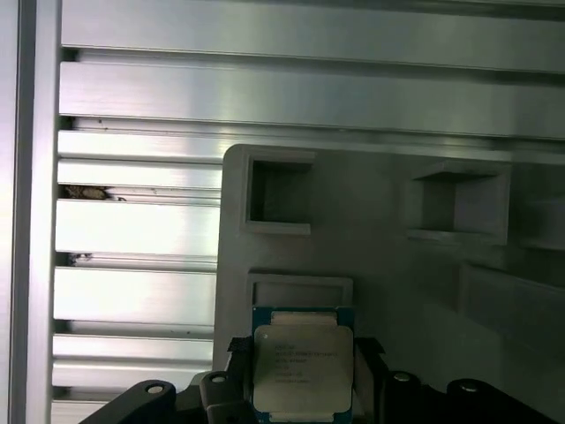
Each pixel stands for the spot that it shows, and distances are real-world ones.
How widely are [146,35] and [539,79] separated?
236mm

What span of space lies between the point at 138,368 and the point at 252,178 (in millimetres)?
137

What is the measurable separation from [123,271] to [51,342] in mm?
60

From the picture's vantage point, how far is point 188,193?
0.20 metres

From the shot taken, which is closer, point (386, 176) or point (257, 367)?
point (257, 367)

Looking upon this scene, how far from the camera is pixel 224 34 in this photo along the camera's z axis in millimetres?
202

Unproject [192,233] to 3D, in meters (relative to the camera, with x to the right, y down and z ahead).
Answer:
(-0.052, 0.010, 0.204)

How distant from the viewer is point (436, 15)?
0.670 feet

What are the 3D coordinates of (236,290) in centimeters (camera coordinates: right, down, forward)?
(-2.6, 4.2, 19.8)

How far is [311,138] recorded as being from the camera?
20.6cm

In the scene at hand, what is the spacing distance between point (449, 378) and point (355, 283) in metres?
0.08

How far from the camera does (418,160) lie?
20.0cm

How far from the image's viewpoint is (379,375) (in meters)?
0.11

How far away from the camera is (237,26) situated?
0.20m

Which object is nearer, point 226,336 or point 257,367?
point 257,367

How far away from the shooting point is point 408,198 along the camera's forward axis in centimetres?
20.0

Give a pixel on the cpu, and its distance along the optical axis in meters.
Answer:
[303, 367], 0.144 meters
